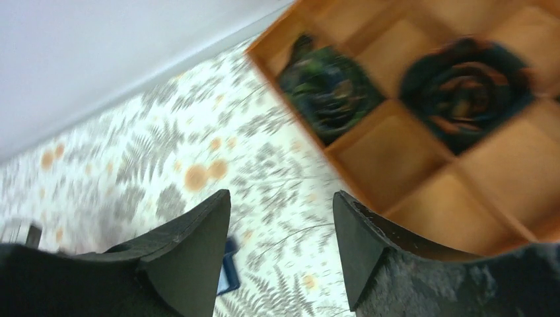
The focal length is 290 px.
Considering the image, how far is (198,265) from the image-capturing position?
94 mm

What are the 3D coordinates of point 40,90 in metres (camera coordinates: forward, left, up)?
(0.477, 0.409, 0.120)

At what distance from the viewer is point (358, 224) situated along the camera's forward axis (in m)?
0.098

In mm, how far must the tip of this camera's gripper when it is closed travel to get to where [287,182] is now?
211

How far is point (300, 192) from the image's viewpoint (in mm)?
351

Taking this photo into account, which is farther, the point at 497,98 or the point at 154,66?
the point at 154,66

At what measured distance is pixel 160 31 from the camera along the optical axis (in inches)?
16.14

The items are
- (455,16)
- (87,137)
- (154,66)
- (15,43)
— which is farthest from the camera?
(87,137)

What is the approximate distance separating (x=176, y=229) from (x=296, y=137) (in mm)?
284

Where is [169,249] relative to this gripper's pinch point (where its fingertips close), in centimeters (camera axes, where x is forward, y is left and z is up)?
(-7.6, 2.9, -0.4)

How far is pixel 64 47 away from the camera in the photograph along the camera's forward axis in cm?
40.2

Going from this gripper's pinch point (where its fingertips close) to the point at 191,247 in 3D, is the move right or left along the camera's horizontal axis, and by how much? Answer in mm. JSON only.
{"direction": "left", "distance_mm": 27}

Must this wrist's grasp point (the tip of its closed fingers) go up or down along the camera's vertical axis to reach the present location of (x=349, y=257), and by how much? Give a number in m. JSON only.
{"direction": "down", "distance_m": 0.020}

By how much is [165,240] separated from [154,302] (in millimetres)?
20

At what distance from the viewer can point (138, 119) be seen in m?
0.487

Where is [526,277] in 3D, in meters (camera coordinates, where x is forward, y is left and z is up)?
(0.035, -0.030, -0.014)

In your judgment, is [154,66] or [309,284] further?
[154,66]

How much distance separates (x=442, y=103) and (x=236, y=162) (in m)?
0.256

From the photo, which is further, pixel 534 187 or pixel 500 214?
pixel 534 187

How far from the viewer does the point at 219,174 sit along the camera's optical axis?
402 mm

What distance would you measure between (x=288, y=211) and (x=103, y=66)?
0.378 m

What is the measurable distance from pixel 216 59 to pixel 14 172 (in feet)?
1.772

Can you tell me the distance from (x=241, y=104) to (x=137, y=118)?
207 mm

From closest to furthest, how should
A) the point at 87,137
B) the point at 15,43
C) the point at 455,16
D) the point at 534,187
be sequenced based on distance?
1. the point at 534,187
2. the point at 455,16
3. the point at 15,43
4. the point at 87,137

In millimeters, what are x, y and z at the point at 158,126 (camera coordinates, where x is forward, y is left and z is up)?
(465, 203, 58)

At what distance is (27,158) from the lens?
602mm

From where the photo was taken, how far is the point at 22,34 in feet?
1.203
